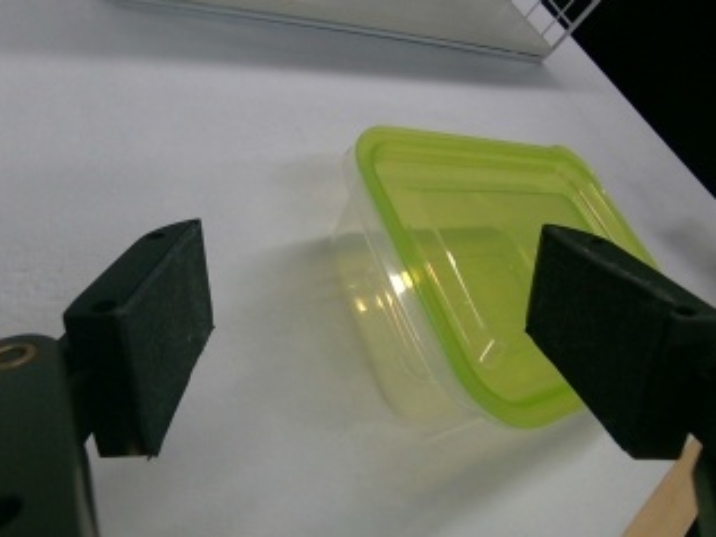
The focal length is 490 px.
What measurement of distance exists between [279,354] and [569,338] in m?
0.095

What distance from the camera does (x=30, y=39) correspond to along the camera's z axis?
0.182 metres

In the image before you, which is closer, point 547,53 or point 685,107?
point 547,53

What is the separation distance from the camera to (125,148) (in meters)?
0.178

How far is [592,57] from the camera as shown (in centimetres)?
65.0

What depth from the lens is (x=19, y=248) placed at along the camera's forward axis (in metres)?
0.138

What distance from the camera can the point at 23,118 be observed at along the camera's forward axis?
162mm

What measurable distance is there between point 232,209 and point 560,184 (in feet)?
0.566

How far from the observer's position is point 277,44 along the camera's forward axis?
0.269 m

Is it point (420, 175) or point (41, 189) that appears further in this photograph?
point (420, 175)

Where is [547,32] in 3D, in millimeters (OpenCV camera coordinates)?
(198, -248, 523)

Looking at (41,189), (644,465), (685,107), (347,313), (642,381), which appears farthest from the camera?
(685,107)

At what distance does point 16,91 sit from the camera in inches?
6.56

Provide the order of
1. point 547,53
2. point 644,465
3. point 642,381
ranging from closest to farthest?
point 642,381 → point 644,465 → point 547,53

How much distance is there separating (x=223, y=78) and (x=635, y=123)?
1.634 ft

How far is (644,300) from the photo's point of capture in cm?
8.0

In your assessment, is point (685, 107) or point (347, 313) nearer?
point (347, 313)

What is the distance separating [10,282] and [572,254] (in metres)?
0.143

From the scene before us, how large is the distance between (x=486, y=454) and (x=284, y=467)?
0.083m

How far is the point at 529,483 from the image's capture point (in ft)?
0.626

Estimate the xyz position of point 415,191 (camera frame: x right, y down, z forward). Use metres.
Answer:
(0.026, -0.035, 0.225)

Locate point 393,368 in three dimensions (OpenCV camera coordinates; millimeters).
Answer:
(13, 38, 187)

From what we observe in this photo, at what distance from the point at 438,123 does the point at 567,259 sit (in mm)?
234
